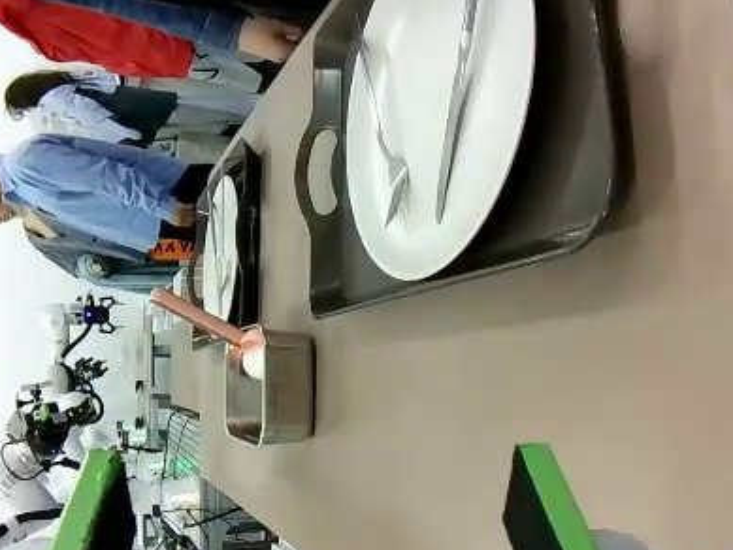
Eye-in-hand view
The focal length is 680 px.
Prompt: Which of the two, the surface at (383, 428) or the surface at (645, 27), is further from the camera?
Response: surface at (383, 428)

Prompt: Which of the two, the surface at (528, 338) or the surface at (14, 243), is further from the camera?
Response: surface at (14, 243)

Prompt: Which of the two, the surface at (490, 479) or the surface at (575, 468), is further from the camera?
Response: surface at (490, 479)

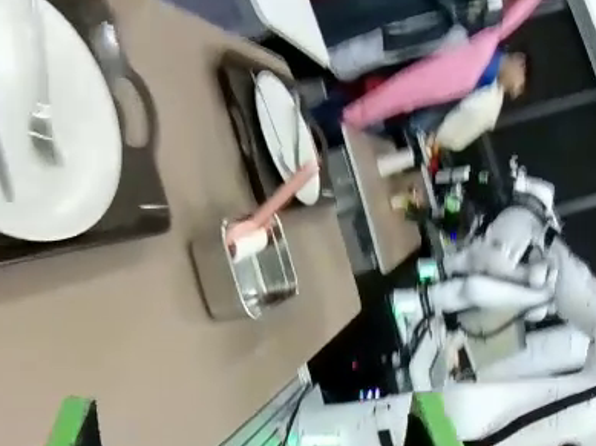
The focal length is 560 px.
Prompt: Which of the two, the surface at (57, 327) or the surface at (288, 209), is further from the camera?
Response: surface at (288, 209)

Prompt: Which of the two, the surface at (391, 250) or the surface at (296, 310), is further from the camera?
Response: surface at (391, 250)

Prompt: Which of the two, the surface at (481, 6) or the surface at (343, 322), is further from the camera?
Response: surface at (481, 6)

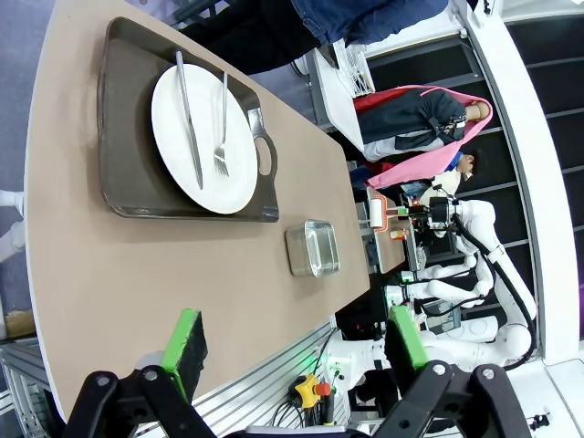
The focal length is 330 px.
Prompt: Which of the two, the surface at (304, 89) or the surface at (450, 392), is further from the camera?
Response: surface at (304, 89)

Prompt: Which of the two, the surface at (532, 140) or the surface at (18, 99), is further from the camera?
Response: surface at (532, 140)

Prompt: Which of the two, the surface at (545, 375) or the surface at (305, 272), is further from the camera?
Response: surface at (545, 375)

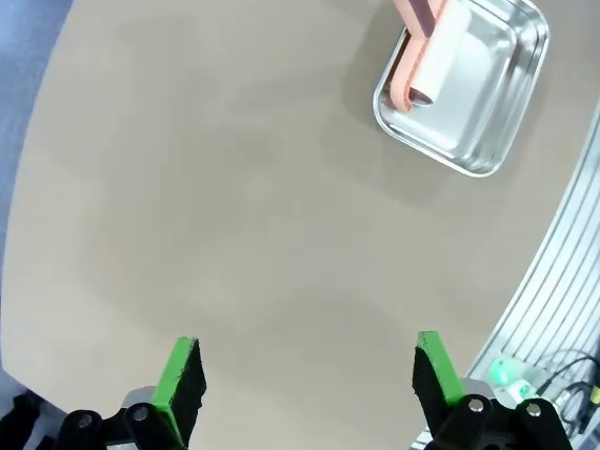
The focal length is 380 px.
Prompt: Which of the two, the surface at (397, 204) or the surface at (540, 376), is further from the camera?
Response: surface at (540, 376)

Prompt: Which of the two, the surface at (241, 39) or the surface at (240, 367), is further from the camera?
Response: surface at (240, 367)

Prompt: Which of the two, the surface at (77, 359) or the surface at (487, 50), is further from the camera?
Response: surface at (77, 359)

